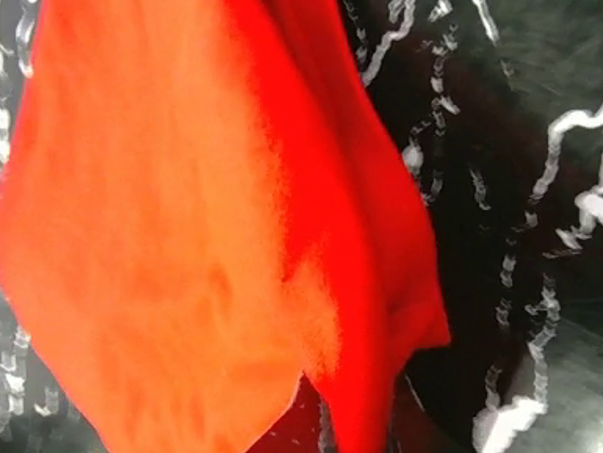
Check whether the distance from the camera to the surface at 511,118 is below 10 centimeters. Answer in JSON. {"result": false}
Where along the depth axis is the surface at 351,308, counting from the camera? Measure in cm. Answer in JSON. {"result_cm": 11.2}
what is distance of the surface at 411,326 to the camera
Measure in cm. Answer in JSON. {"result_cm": 14.2}
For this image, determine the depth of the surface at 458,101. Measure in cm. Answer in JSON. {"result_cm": 17.4}
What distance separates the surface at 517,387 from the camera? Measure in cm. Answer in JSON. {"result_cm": 16.9}
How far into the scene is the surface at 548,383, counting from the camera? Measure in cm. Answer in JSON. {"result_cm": 16.3}
